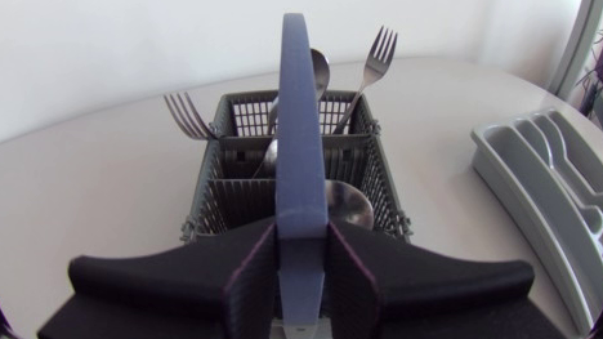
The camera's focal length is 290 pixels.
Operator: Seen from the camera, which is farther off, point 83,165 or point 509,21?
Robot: point 509,21
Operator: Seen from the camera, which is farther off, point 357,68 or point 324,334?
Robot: point 357,68
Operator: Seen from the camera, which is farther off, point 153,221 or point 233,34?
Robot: point 233,34
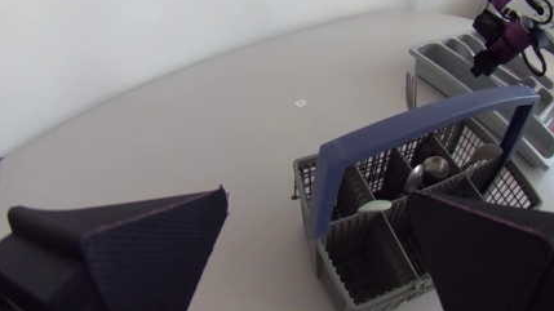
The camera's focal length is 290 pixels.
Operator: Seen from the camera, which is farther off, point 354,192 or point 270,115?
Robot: point 270,115
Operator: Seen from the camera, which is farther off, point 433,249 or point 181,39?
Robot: point 181,39
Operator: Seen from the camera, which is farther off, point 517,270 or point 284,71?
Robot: point 284,71
